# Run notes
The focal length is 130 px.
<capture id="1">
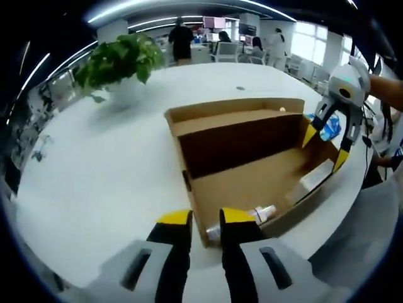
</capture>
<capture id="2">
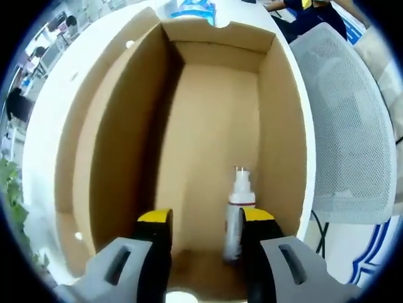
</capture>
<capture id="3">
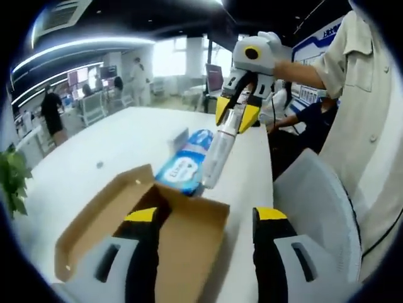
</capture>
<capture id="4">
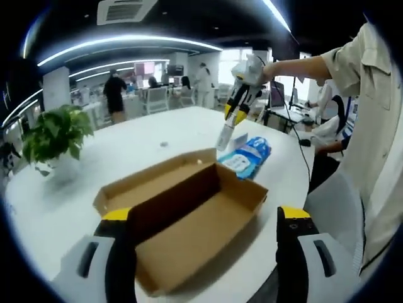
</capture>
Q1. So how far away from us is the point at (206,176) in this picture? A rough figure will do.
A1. 13 inches

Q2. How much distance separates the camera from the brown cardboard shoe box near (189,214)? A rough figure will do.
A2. 12 inches

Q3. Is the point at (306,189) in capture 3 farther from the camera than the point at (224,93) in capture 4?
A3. no

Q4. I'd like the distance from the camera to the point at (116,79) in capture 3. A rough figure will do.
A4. 103 inches

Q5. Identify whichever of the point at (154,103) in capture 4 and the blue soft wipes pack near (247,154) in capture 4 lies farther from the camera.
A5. the point at (154,103) in capture 4

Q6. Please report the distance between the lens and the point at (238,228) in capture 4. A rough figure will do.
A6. 10 inches

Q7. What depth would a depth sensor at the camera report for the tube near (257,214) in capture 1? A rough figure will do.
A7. 7 inches

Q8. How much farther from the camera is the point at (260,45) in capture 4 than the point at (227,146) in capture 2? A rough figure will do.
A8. 131 inches

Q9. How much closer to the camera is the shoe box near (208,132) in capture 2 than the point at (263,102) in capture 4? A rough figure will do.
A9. 80 inches

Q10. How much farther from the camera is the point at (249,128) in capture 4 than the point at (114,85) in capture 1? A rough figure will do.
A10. 19 inches

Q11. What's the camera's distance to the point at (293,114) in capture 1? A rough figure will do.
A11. 9 inches

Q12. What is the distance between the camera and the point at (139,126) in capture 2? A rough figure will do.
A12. 5 inches

